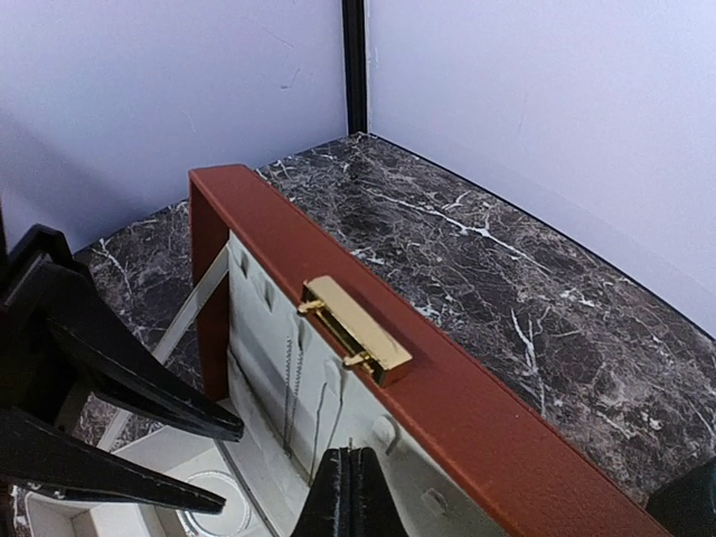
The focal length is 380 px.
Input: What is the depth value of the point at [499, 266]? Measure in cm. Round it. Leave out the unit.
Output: 42
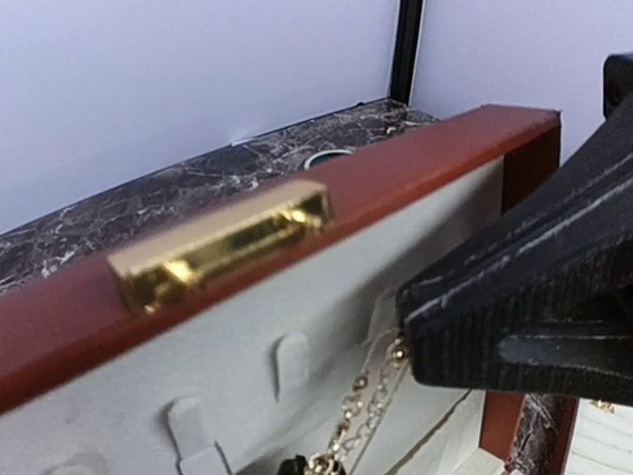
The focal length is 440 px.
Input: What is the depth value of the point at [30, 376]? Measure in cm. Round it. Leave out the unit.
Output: 4
